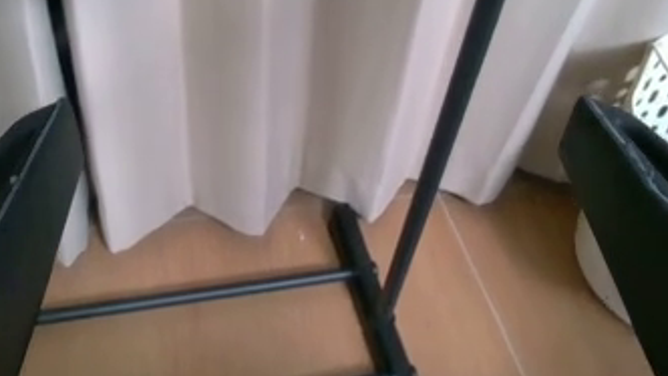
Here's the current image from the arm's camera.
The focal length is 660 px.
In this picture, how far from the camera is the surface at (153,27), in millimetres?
approximately 710 millimetres

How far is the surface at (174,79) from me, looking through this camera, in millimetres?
approximately 787 millimetres

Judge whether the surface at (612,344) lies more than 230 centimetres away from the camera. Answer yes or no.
no

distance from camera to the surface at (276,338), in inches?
approximately 35.6 inches

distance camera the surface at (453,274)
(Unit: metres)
approximately 1.022 metres

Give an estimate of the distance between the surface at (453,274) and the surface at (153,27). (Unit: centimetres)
approximately 58.0 centimetres

